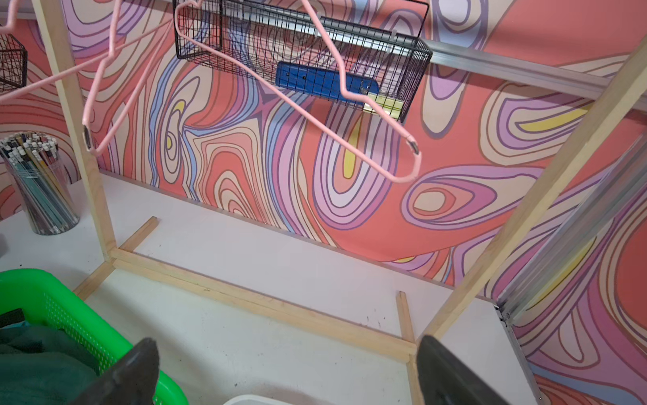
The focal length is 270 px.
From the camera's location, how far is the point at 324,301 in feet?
1.860

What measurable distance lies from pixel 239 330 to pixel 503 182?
1.944ft

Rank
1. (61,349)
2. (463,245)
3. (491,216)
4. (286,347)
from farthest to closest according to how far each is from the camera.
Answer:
(463,245) > (491,216) > (286,347) > (61,349)

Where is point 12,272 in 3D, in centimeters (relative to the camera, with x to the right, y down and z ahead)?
(-45.5, 9.6, 33.4)

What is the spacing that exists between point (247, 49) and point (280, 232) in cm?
41.4

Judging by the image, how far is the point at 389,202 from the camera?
66.3 centimetres

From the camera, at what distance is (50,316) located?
0.346 m

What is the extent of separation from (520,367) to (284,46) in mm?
750

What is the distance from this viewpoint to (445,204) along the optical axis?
645 millimetres

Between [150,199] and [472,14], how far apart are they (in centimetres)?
79.6

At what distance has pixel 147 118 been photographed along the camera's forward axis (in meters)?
0.647

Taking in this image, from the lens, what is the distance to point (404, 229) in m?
0.689

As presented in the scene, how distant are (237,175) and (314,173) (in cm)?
20.8

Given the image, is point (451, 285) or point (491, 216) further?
point (451, 285)

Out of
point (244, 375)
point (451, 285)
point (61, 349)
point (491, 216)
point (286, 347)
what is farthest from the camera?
point (451, 285)

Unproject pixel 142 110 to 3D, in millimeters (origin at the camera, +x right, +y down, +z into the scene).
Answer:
(-475, -224, 639)

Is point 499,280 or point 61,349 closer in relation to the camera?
point 61,349

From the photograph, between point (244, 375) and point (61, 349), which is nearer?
point (61, 349)

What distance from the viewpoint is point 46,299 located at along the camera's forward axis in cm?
34.1

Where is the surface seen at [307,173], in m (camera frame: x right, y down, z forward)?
(-0.044, -0.067, 0.661)

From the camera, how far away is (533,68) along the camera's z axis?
0.463 meters

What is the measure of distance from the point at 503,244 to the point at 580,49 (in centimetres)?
35.2

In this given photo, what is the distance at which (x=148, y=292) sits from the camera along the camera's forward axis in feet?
1.540
